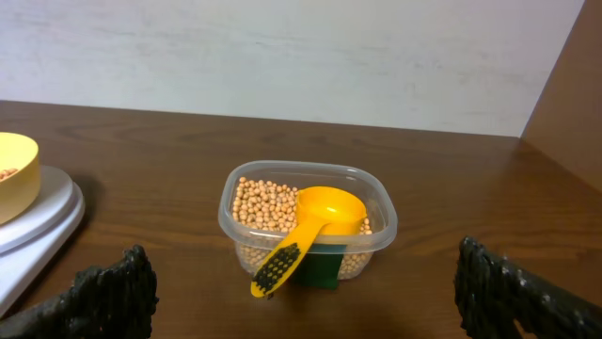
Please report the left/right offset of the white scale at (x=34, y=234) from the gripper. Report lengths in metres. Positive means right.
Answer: -0.235
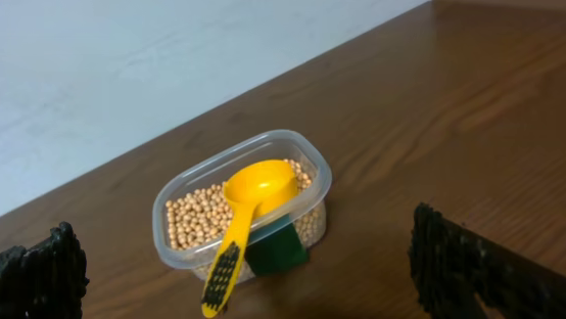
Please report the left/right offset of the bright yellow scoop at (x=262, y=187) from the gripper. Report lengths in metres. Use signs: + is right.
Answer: +0.022
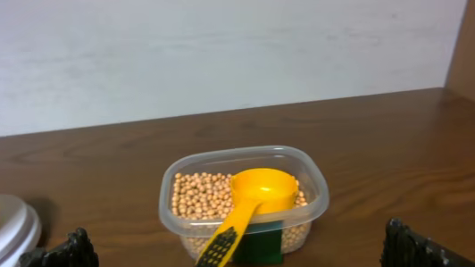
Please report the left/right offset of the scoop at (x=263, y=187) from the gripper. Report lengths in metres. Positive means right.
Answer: +0.032
